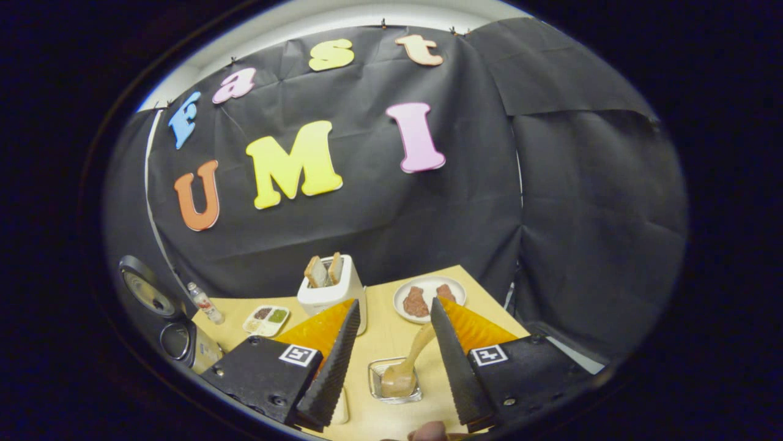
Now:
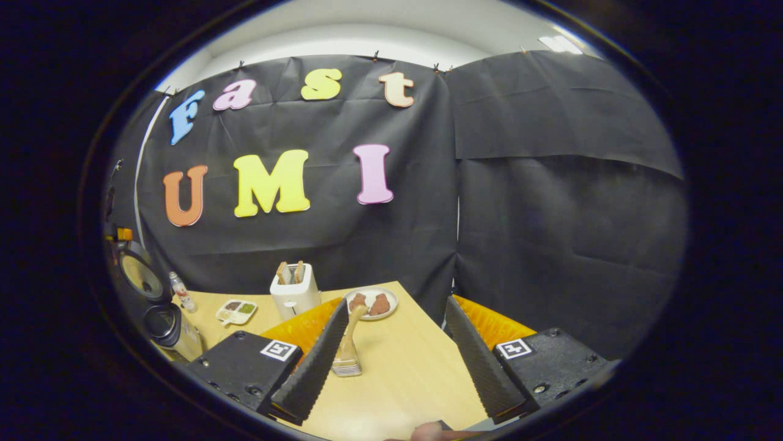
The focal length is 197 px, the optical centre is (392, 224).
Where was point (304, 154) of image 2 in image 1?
[327, 125]
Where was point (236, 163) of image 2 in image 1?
[248, 149]
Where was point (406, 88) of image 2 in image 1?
[430, 48]
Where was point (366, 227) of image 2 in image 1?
[416, 202]
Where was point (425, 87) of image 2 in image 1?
[450, 48]
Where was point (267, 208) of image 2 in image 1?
[291, 193]
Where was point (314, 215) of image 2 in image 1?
[349, 193]
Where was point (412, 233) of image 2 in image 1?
[472, 205]
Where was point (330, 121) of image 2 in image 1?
[351, 87]
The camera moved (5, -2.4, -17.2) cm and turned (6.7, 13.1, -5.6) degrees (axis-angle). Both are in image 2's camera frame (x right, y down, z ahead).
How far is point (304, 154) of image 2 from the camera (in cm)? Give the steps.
Match in image 1: (327, 125)
Lens distortion: too large to triangulate
Depth: about 79.1 cm
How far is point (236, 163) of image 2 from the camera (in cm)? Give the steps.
Match in image 1: (248, 149)
Lens distortion: too large to triangulate
Depth: about 64.6 cm
